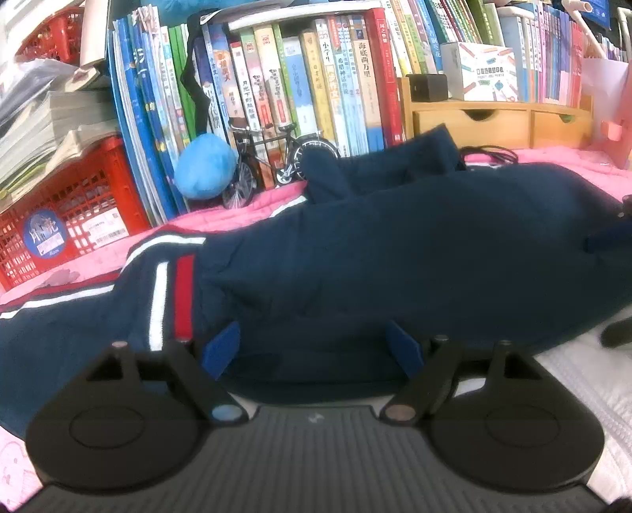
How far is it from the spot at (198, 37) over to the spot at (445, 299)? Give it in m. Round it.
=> 0.37
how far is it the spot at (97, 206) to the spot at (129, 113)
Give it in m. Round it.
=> 0.12
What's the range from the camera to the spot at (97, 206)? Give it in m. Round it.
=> 0.30
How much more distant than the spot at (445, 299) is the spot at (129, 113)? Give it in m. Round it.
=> 0.11
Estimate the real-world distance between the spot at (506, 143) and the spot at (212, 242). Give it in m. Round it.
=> 0.45
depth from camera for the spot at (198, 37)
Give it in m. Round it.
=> 0.26
